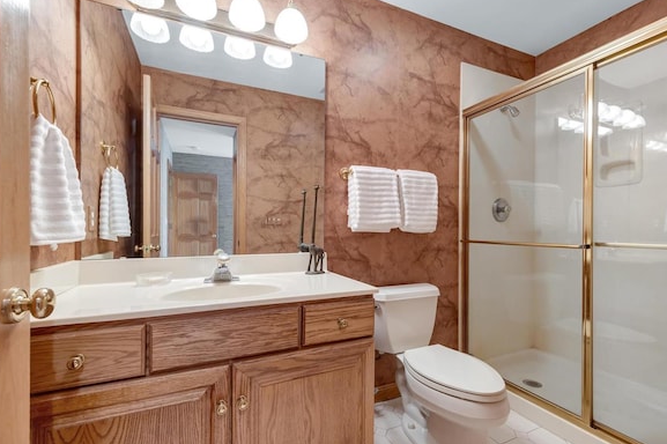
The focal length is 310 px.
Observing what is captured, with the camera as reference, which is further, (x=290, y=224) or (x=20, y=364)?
(x=290, y=224)

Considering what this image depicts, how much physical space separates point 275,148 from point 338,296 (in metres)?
0.84

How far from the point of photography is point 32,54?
933 mm

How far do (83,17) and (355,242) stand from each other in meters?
1.53

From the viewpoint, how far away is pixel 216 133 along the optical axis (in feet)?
4.80

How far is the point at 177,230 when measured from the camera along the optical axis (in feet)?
4.59

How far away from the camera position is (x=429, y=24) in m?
2.00

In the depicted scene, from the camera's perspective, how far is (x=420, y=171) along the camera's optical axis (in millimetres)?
1916

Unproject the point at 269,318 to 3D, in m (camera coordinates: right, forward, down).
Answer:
(-0.21, 1.03, 0.32)

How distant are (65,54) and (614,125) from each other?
8.29ft

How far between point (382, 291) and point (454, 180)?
965mm

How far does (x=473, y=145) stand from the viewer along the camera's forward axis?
2105 mm

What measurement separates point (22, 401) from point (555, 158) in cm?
255

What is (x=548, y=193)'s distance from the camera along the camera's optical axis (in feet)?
6.44

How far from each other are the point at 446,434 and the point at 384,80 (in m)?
1.85

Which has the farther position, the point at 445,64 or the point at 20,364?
the point at 445,64

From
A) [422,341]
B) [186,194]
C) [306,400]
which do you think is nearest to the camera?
[306,400]

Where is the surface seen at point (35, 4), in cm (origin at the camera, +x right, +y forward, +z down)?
(-90, 96, -66)

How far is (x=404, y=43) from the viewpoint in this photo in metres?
1.92

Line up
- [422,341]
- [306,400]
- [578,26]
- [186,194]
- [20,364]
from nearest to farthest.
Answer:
[20,364]
[306,400]
[186,194]
[422,341]
[578,26]

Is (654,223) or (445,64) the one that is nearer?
(654,223)

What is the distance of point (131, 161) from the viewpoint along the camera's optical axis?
1324mm

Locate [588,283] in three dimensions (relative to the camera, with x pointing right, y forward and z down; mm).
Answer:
(1327, 1607, 324)
